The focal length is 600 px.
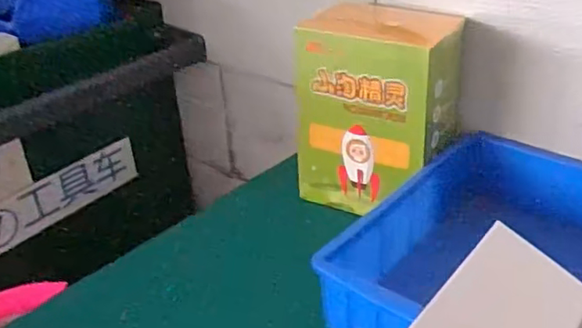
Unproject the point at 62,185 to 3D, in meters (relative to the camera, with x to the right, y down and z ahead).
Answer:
(-0.324, 0.030, 0.917)

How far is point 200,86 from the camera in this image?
998mm

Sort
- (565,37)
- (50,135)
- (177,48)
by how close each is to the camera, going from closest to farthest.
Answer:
(565,37), (50,135), (177,48)

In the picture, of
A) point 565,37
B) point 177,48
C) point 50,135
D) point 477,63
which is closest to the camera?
point 565,37

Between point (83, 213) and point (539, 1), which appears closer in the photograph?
point (539, 1)

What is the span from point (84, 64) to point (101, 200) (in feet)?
0.682

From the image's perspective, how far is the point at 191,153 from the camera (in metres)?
1.127

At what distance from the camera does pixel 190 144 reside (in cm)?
111.2

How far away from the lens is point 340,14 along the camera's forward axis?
72.3cm

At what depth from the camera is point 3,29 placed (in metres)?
0.827

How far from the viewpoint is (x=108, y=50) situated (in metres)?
0.973

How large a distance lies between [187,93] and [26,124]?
0.895 feet

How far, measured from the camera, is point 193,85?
3.315 feet

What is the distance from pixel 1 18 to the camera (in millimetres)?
836

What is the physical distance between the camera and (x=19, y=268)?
91.4 cm

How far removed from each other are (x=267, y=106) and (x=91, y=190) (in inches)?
11.82

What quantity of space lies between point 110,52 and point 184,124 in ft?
0.567

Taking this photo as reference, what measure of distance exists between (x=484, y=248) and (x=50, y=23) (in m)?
0.727

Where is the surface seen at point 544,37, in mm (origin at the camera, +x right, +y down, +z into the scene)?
(256, -128, 583)

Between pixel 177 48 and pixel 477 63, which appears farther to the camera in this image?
pixel 177 48

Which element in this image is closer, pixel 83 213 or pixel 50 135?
pixel 50 135

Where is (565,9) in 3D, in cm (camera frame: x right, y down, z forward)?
(26.6, -15.0, 55.6)

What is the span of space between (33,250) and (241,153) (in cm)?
33.8
